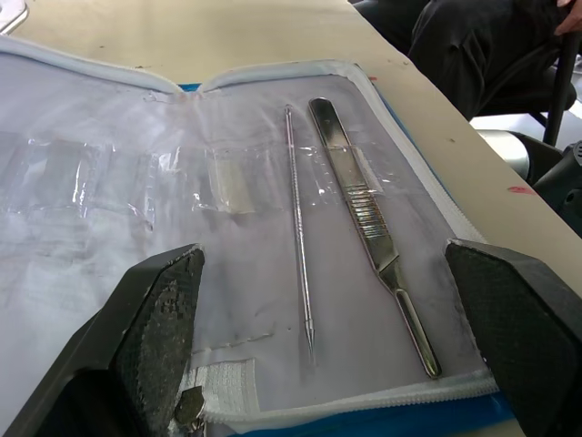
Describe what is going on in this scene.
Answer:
An unzipped case with clear plastic pockets lies open on a pale tabletop, with slim metal tools resting on it. Black gripper fingers reach in from the left and right edges. Part of a person in dark trousers can be seen in the background.
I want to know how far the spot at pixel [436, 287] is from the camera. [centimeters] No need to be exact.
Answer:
10 cm
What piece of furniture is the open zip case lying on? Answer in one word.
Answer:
Table
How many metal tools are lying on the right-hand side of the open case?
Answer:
Two tools
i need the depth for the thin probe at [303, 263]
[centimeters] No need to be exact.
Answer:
10 cm
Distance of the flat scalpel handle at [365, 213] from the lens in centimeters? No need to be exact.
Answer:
11 cm
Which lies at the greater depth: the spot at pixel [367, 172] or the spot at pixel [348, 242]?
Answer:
the spot at pixel [367, 172]
